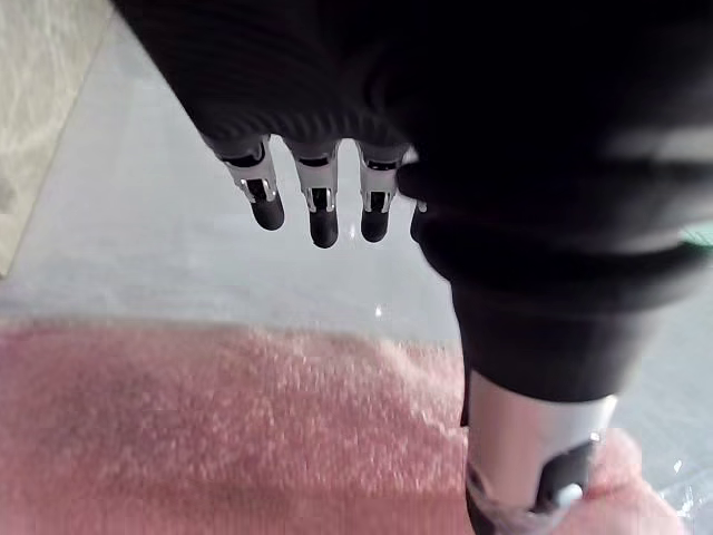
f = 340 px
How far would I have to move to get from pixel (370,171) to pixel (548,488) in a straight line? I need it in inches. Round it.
5 in
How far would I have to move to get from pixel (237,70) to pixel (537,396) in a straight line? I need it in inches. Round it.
3 in
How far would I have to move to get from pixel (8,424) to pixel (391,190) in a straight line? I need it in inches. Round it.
7 in
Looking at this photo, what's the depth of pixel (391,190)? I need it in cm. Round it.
15 cm
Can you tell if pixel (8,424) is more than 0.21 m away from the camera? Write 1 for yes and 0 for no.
0
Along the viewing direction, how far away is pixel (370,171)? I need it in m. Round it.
0.14 m
